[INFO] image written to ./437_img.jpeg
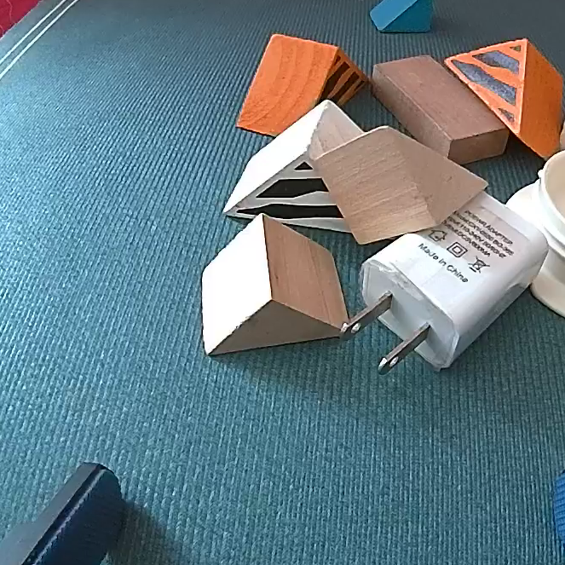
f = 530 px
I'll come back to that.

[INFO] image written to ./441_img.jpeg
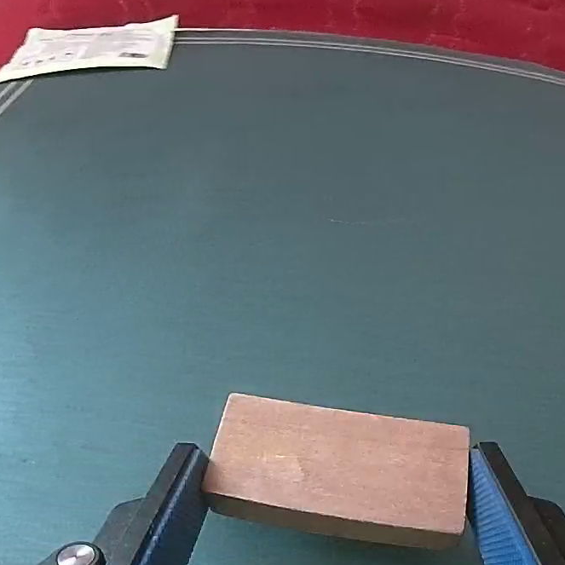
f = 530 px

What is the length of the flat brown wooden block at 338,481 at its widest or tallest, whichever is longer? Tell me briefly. It's about 59 millimeters long.
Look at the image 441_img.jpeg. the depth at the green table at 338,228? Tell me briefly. Close to 233 millimeters.
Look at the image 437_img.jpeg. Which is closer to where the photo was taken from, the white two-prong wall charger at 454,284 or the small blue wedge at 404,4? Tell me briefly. The white two-prong wall charger is nearer the lens.
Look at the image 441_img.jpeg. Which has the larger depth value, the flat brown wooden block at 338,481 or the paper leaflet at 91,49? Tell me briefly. The paper leaflet is further away.
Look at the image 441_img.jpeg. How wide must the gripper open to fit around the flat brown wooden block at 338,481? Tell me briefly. 29 millimeters
